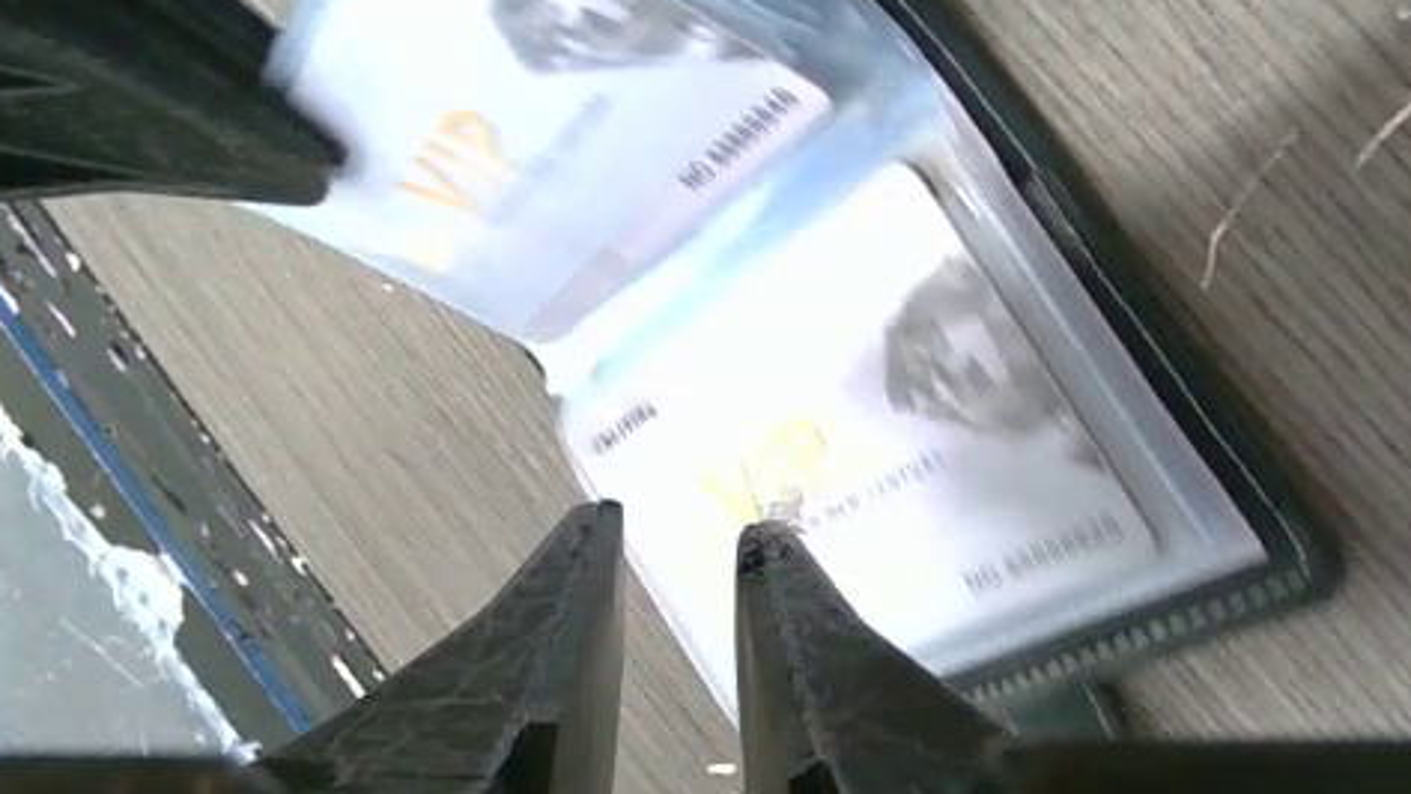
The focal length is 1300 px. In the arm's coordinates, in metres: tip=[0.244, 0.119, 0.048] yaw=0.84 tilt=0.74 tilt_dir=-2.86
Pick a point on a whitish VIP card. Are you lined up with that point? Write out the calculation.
Whitish VIP card: at (553, 111)
Going straight down, the gripper lands at: (826, 430)
Offset right in the image ~ -0.036 m
Offset up in the image ~ 0.039 m
Image right, in the arm's axes = (cos(yaw), sin(yaw)) = (cos(0.84), sin(0.84)) = (0.667, 0.745)
Image up, in the arm's axes = (-sin(yaw), cos(yaw)) = (-0.745, 0.667)
Move = offset right * image right + offset up * image up = -0.036 * (0.667, 0.745) + 0.039 * (-0.745, 0.667) = (-0.053, -0.001) m
Goal = tip + move = (0.244, 0.119) + (-0.053, -0.001) = (0.191, 0.118) m
Length of the move = sqrt((-0.053)**2 + (-0.001)**2) = 0.053 m
Lined up (within 0.02 m)? 0.053 >= 0.02, so no
